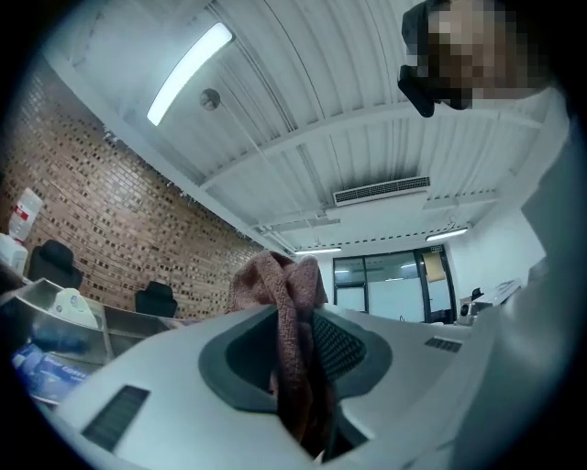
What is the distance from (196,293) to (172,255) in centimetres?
87.8

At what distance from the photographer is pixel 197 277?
94.74 inches

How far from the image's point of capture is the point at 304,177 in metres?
2.719

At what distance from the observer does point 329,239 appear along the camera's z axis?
17.525 feet

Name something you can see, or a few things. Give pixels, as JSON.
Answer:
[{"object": "reddish-brown knitted cloth", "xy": [280, 284]}]

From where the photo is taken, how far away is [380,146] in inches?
75.04

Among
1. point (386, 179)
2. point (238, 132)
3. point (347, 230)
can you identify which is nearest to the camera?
point (238, 132)

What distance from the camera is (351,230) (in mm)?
4635

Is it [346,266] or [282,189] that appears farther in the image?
[346,266]

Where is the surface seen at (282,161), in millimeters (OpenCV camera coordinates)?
(-237, -1394, 2403)

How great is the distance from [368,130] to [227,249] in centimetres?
376.6

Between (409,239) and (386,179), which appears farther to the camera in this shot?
(409,239)

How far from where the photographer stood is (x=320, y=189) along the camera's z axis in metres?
2.973

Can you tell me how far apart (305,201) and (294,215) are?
0.450 metres

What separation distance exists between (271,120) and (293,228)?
2975 mm

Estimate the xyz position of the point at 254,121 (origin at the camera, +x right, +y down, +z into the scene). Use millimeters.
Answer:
(-639, -1773, 1752)

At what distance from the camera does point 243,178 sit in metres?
2.778

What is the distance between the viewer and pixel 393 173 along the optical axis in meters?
2.311
